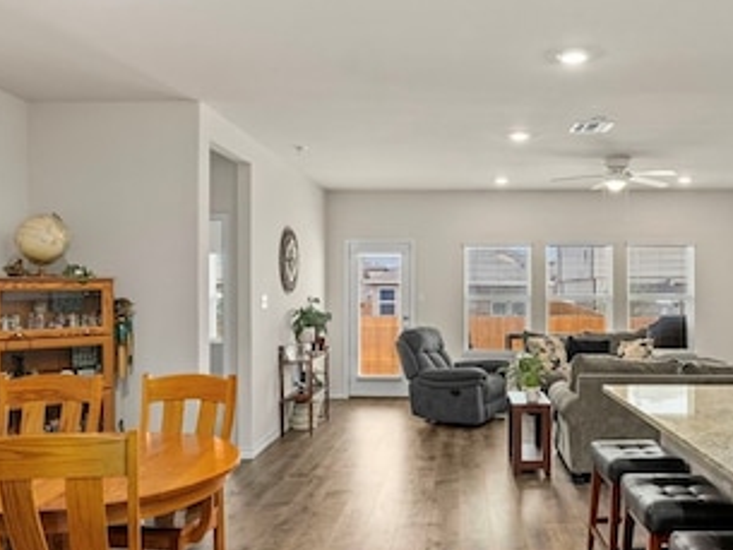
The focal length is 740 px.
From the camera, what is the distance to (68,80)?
4576 millimetres

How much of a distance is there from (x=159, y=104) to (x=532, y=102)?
2.43 meters

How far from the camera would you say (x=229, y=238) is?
638 cm

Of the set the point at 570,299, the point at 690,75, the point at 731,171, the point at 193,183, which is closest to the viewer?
the point at 690,75

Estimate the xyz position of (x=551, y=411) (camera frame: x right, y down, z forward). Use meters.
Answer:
(1.38, 1.01, 5.36)

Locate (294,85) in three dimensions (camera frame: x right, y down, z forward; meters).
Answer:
(-0.41, -1.12, 4.51)

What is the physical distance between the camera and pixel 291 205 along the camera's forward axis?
25.2 feet

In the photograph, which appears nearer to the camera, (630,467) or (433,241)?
(630,467)

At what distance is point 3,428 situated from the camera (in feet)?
11.3

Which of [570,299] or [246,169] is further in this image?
[570,299]

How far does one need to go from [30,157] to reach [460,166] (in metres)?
3.83

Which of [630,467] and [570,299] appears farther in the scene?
[570,299]

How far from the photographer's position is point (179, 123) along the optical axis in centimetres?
504

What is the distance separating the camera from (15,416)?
4420 mm

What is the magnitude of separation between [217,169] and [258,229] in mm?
598

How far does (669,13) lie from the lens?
3.15 metres

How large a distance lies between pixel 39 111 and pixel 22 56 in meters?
1.14

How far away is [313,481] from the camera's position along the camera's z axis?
5.30 meters

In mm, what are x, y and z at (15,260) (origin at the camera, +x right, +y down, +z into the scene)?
(-2187, -87, 4989)

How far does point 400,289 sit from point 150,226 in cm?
482

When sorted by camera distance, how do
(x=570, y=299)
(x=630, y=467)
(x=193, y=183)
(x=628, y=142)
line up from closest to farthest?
(x=630, y=467) → (x=193, y=183) → (x=628, y=142) → (x=570, y=299)

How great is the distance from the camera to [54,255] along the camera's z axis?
15.6 feet

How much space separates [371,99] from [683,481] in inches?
119
